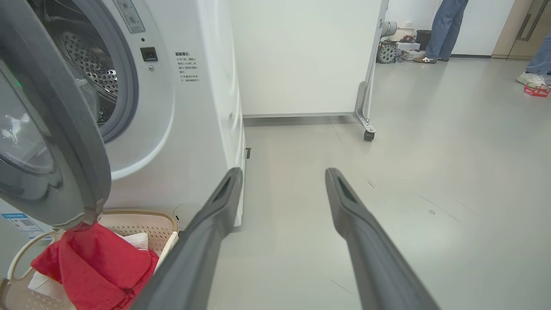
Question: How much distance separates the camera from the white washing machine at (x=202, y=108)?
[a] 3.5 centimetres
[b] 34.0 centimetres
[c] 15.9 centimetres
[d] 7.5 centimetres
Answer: b

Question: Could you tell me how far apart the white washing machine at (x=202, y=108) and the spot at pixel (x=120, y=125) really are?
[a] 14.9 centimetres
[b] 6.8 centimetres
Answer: a

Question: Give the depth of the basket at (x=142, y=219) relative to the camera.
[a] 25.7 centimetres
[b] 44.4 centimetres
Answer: b

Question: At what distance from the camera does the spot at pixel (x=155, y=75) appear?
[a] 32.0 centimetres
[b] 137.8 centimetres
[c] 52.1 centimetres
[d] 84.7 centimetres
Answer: a

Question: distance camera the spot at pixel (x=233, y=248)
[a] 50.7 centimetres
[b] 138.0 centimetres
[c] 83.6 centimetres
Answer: a

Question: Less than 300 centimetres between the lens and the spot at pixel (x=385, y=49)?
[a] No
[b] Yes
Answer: b

